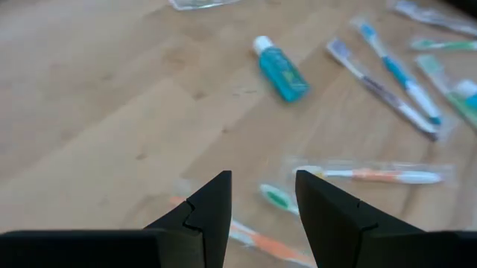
Fingertips: closer than 0.11 m to the blue bottle near (279, 69)? no
Is the green-bristled toothbrush near (279, 198) left or right of the gripper, and by how much in metres? Digits only. Use signs: + is left. -0.025
Looking down the gripper's axis, how far ahead of the tips is the green-bristled toothbrush near (279, 198) in metres? Digits only. 0.094
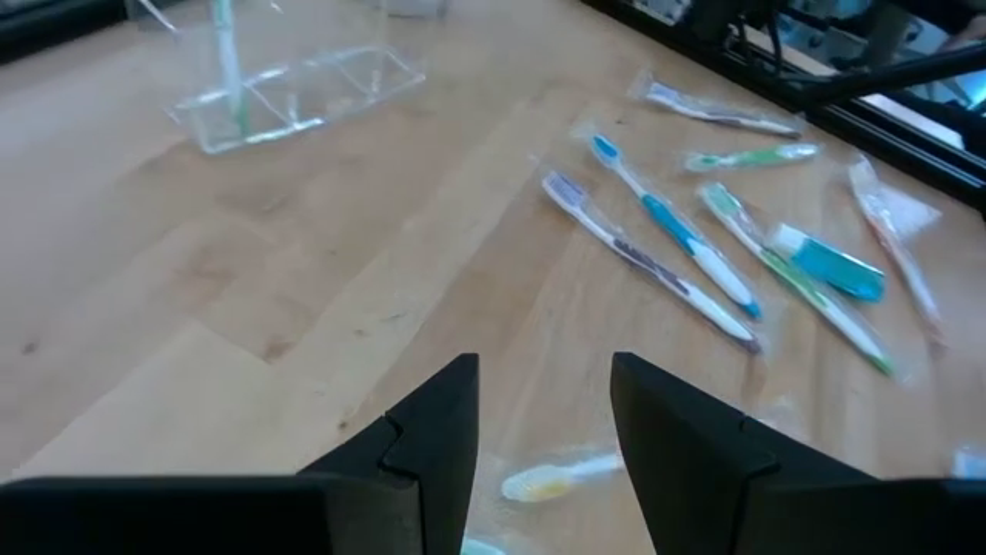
Fingertips: closer than 0.1 m to the toothbrush near (706, 256)? no
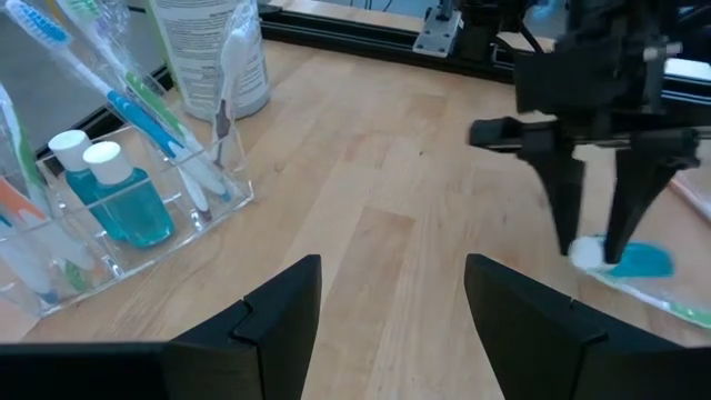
Fingertips: closer than 0.42 m to the white cap near (109, 165)? yes
